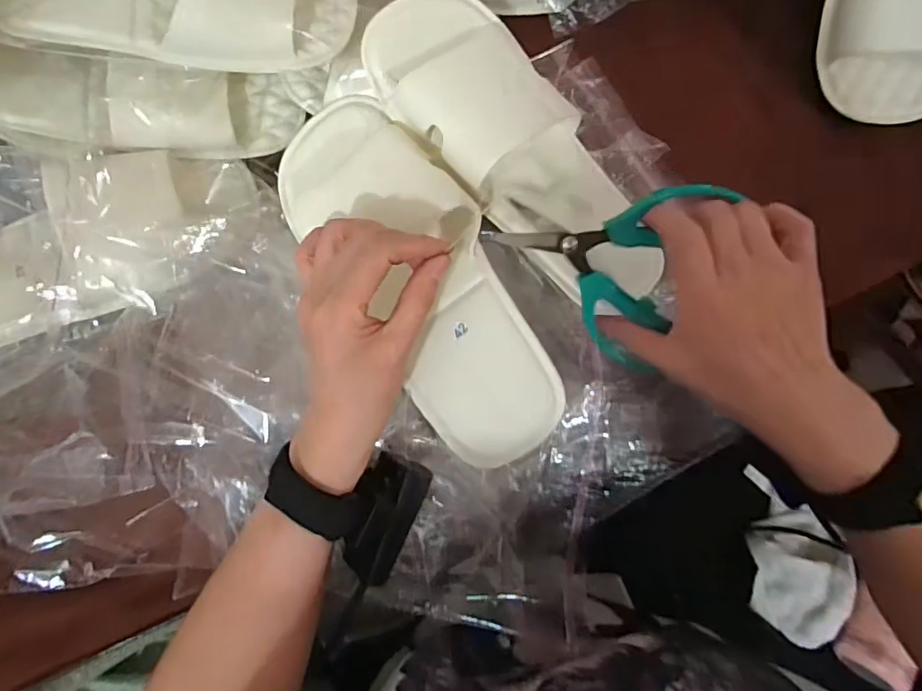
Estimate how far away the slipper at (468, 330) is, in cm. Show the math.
Edges: (312, 118), (543, 443)
Real size across the line of sight ~ 27.4 cm
Size in pixels = sqrt((543 - 312)**2 + (443 - 118)**2) = 399 px
Focal length ~ 530 px
Depth = focal length * real size / size in pixels = 530 * 27.4 / 399 = 36.4 cm
